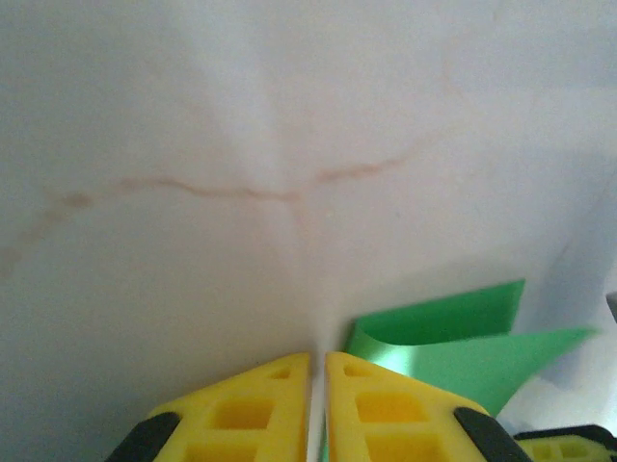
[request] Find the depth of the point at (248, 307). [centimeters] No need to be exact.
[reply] About 8 cm.
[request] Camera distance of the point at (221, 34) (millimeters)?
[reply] About 61 mm.
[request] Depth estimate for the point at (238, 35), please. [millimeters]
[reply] About 62 mm.
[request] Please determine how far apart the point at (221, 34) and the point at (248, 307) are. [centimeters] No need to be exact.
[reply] About 5 cm.
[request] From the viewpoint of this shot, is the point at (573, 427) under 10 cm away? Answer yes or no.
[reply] No.
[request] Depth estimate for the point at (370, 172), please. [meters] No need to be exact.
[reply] About 0.09 m.
